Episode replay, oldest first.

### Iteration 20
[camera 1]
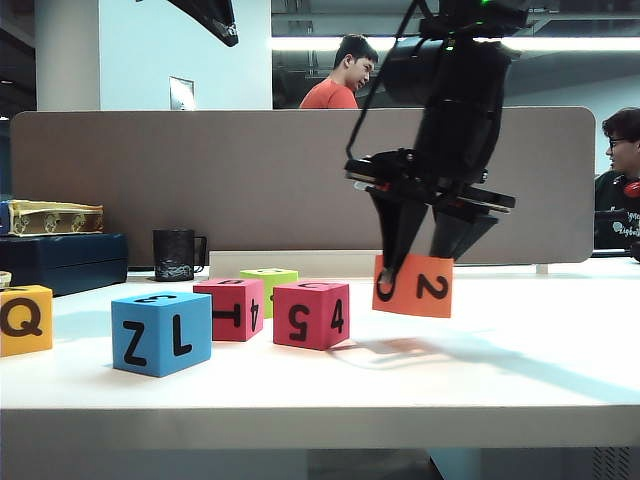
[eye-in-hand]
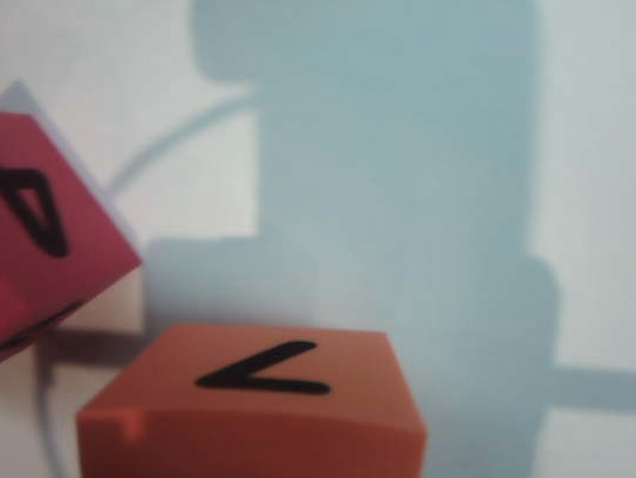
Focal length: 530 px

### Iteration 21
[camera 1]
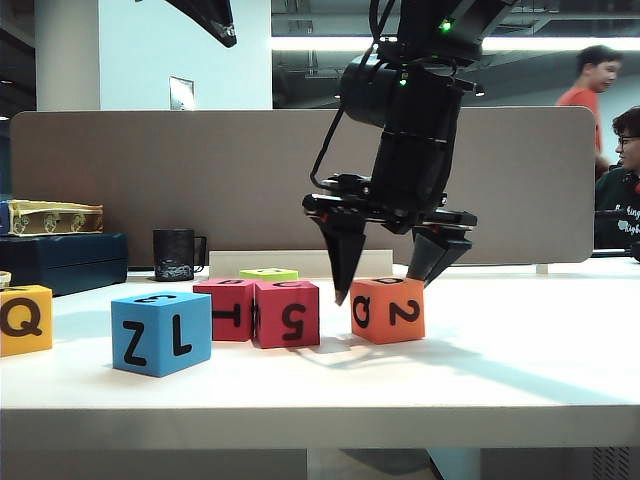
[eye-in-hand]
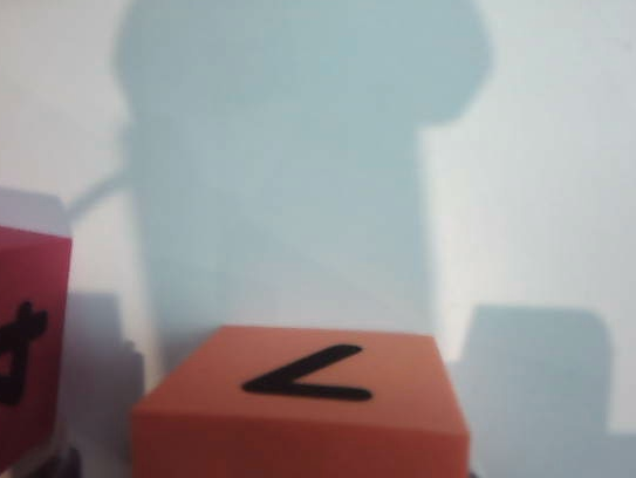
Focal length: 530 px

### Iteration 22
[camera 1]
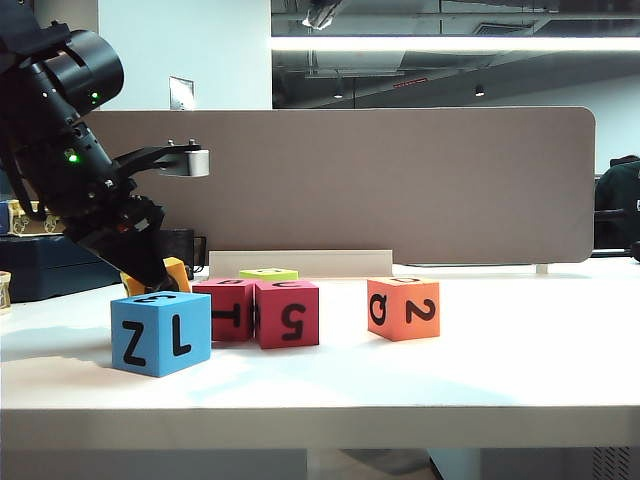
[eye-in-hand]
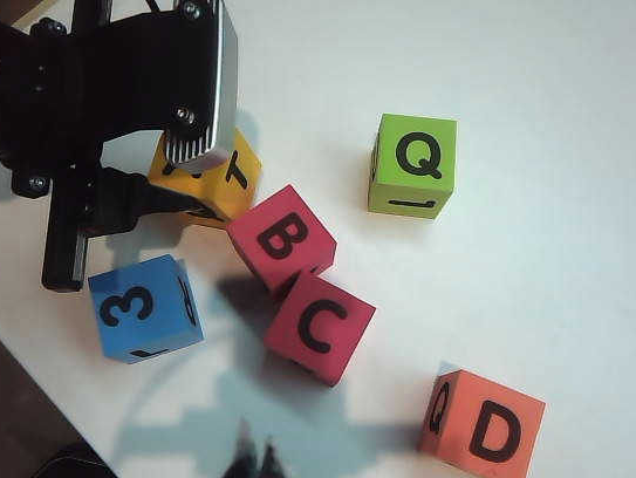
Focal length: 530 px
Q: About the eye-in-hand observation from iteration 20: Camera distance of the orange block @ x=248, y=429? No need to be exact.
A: 7 cm
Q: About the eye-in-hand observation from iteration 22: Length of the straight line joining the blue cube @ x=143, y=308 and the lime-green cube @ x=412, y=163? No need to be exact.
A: 19 cm
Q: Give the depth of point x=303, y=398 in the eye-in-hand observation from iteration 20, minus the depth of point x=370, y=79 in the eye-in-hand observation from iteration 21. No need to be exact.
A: -4 cm
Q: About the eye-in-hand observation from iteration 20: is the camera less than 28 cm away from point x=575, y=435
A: Yes
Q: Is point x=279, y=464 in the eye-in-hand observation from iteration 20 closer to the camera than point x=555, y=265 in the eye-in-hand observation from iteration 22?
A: Yes
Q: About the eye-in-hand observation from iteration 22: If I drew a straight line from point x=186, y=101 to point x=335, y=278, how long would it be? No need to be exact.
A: 19 cm
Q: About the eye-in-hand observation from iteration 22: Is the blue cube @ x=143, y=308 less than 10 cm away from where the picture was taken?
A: No
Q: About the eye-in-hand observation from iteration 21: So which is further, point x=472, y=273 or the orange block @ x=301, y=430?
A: Point x=472, y=273
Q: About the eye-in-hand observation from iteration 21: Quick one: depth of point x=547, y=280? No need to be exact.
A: 12 cm
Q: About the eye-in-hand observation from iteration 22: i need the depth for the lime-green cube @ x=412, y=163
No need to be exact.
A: 35 cm
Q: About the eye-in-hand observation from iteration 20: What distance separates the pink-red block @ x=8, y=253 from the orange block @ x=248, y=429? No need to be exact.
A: 7 cm
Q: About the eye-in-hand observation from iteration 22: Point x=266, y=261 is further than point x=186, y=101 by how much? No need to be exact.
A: 11 cm
